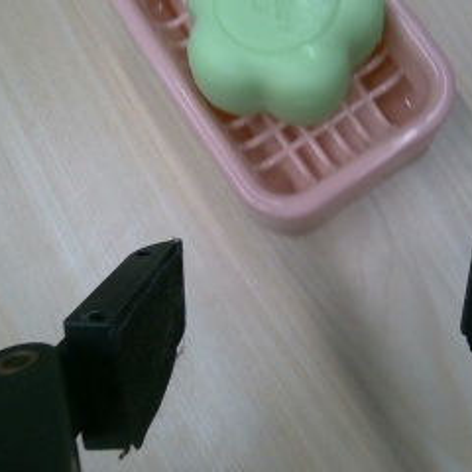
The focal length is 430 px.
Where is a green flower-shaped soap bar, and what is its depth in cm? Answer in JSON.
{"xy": [276, 50], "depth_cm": 12.5}
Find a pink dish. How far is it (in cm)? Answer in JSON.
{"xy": [299, 170], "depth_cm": 15.8}
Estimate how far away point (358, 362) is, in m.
0.166
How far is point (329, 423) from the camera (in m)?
0.165
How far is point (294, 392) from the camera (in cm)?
16.7
